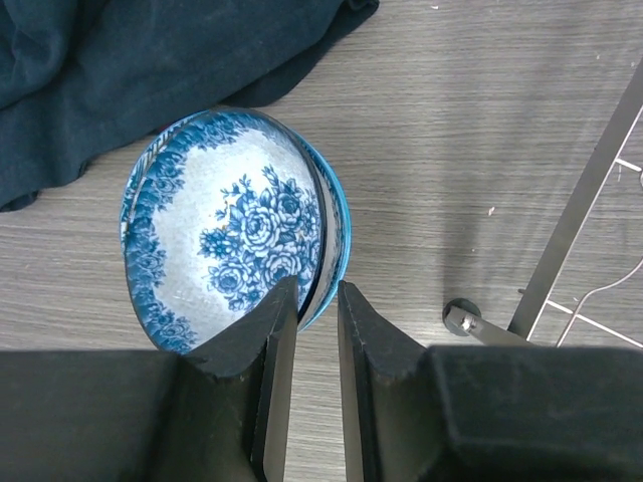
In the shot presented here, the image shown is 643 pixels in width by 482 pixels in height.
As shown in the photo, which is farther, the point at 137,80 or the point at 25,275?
the point at 25,275

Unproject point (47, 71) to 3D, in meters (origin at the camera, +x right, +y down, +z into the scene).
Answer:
(-0.188, -0.117, 0.266)

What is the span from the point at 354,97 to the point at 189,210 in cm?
13.8

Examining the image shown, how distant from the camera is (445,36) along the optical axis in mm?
265

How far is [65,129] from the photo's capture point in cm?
28.7

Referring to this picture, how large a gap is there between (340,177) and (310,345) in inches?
4.62

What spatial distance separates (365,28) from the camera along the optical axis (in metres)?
0.27

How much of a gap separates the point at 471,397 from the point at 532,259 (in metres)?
0.25

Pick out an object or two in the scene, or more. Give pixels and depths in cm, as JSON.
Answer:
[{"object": "blue floral bowl", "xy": [231, 226], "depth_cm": 22.4}]

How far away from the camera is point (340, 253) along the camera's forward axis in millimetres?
194

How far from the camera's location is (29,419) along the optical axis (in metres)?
0.03

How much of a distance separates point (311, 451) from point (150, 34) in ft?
0.97

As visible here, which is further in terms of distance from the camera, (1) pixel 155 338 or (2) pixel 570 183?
(2) pixel 570 183

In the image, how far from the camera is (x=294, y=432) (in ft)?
0.88

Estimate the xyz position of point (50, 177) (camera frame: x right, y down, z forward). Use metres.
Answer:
(-0.204, -0.049, 0.294)

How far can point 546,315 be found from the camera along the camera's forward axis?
24.8 centimetres

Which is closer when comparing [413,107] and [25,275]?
[413,107]

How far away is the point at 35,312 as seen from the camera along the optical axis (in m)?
0.30
